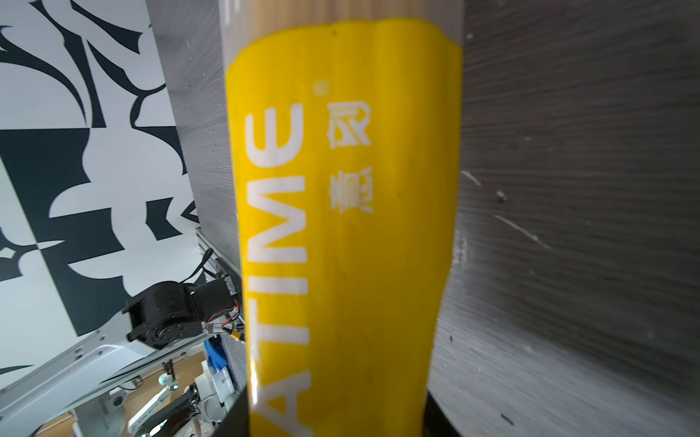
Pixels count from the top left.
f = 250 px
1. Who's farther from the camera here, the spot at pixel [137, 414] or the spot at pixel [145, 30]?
The spot at pixel [137, 414].
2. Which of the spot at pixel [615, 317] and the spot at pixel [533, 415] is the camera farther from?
The spot at pixel [533, 415].
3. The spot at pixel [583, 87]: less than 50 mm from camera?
No.
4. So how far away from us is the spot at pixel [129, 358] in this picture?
About 374 mm.
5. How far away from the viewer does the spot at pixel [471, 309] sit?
About 115 mm.
